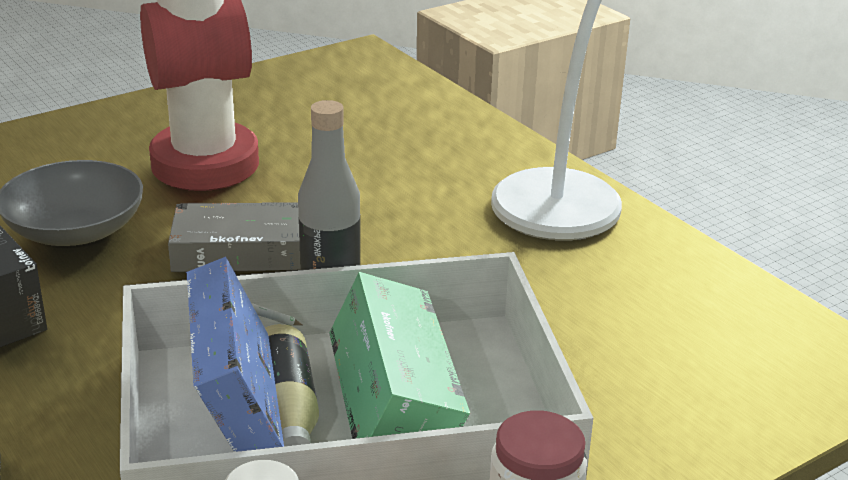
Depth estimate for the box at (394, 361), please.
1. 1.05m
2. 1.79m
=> 1. 1.05m
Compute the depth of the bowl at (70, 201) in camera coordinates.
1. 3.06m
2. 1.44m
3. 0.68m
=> 2. 1.44m
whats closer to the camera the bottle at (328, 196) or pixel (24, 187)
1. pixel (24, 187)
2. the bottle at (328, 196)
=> 2. the bottle at (328, 196)
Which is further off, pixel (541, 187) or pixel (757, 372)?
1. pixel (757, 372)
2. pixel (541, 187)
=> 2. pixel (541, 187)
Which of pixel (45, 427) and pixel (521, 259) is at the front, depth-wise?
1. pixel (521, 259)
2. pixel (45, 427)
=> 2. pixel (45, 427)
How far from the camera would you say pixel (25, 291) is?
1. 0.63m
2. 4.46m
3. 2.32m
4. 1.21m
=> 4. 1.21m
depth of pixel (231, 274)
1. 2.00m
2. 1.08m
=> 2. 1.08m
